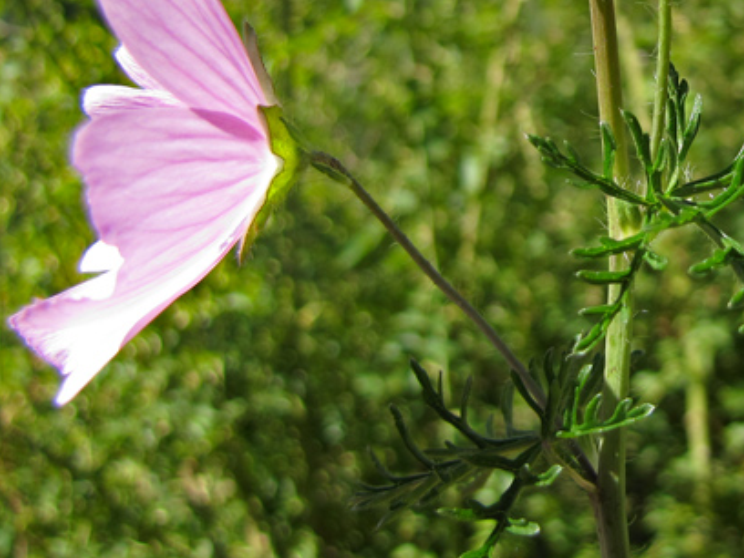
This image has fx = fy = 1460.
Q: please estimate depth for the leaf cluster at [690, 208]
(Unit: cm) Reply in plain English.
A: I'd say 12.9 cm.
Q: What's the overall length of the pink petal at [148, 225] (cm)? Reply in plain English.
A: I'd say 3.1 cm.
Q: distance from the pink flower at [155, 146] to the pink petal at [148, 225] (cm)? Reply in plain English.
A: My estimate is 0.7 cm.
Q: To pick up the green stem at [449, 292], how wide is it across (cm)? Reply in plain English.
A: About 0.1 cm, judging by the image.
